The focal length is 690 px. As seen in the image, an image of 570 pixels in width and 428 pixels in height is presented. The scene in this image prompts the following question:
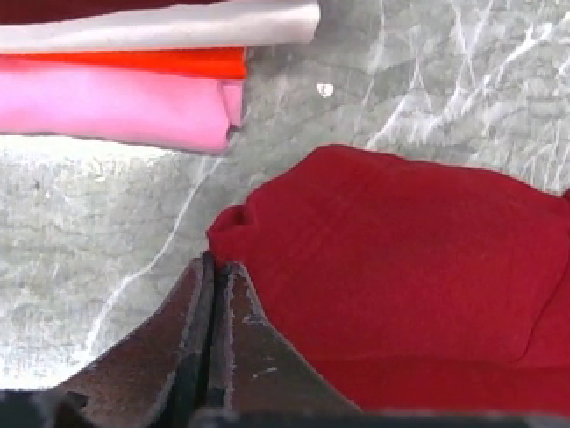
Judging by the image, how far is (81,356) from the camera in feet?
0.941

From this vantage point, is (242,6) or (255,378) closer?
(255,378)

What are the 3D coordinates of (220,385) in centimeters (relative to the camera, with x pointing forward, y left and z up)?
(8.3, 0.8, -2.1)

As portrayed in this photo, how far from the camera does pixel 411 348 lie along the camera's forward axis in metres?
0.286

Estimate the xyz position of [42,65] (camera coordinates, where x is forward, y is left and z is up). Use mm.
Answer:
(243, 88, 54)

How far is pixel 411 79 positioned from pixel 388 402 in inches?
5.51

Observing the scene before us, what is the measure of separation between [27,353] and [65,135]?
94 millimetres

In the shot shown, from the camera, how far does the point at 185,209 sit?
0.290 m

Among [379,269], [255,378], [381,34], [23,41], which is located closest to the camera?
[255,378]

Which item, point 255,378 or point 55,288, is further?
point 55,288

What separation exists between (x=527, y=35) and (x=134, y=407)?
0.287m

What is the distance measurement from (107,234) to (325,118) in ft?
0.345

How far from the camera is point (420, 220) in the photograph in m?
0.281

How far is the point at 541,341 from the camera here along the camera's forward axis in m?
0.300

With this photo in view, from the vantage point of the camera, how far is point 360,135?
11.85 inches

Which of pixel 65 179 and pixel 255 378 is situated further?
pixel 65 179

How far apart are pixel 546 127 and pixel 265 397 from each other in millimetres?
272

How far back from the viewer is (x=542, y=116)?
1.031 feet

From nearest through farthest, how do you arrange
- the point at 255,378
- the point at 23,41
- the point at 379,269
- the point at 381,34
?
the point at 255,378
the point at 23,41
the point at 379,269
the point at 381,34

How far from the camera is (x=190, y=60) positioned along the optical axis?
25.0 cm

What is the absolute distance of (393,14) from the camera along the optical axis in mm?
301

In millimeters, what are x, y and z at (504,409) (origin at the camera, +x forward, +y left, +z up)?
(305, -95, -85)

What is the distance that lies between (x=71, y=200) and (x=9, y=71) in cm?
6.2
